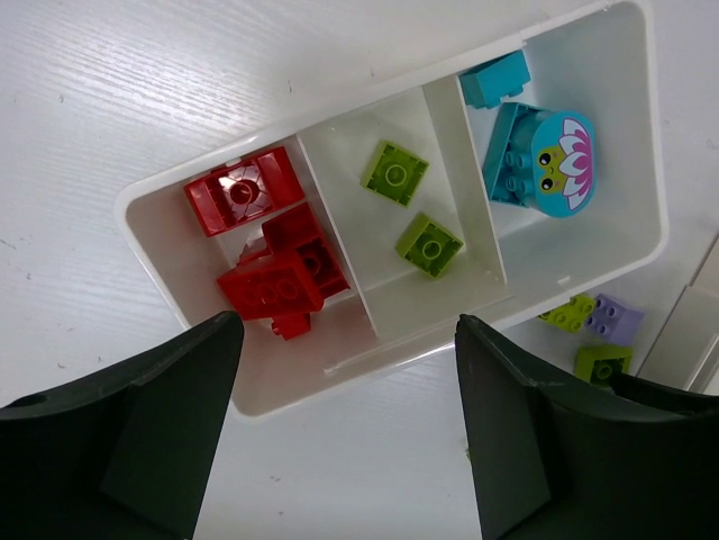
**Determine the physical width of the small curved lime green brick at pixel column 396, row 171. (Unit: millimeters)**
34

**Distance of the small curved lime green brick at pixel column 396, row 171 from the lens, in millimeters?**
279

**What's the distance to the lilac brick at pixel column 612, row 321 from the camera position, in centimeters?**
34.8

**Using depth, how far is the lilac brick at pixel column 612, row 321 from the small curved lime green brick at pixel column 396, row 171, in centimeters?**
21.7

